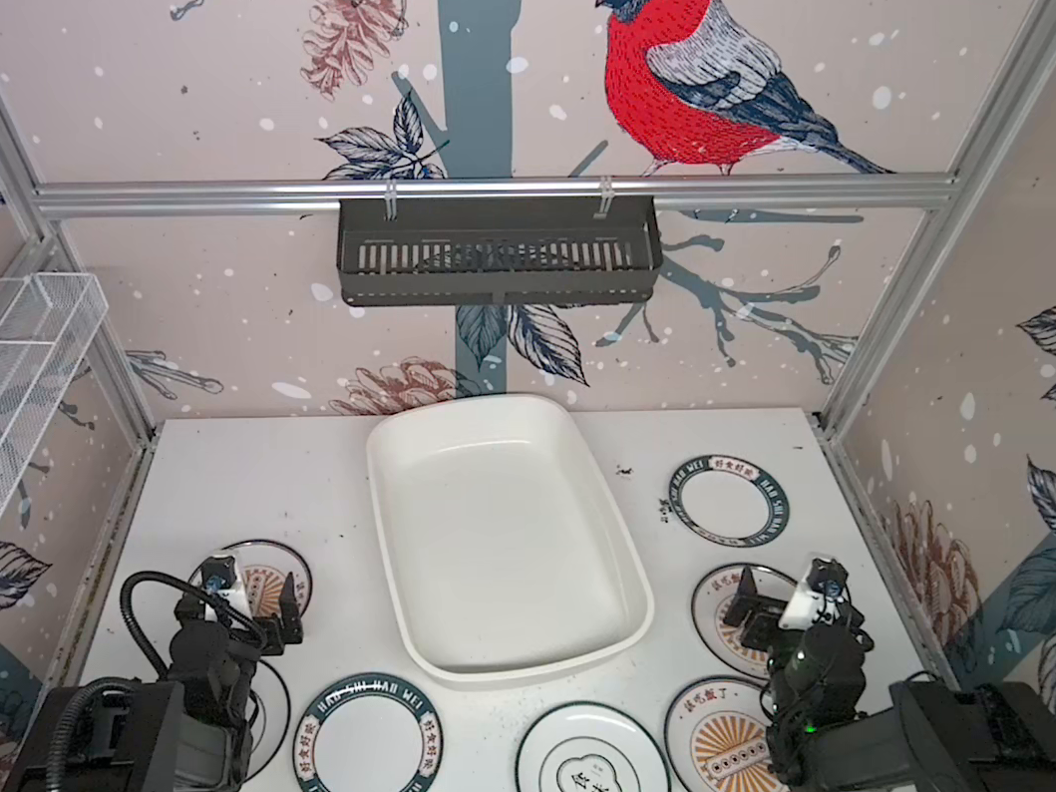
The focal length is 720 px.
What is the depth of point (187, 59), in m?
0.82
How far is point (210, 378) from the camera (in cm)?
121.1
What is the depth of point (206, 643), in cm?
71.9
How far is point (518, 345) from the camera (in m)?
1.17
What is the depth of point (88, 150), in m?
0.91
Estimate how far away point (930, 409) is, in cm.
100.0
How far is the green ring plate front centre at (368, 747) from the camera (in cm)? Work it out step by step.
Edges: (302, 782), (435, 712)
Actual span ≈ 17.5 cm
Apparent span = √((435 − 302)² + (782 − 712)²) = 150 px
Depth = focal length × actual span / apparent span = 720 × 17.5 / 150 = 84.0 cm
